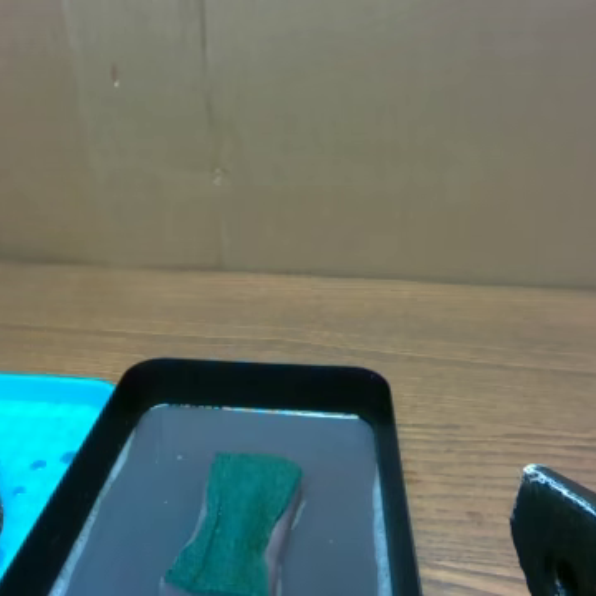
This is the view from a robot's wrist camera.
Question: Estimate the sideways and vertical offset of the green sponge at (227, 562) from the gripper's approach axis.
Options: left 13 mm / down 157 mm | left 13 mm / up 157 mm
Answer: left 13 mm / down 157 mm

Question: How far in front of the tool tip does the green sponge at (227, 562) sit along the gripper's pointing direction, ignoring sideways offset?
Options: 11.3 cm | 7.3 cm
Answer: 11.3 cm

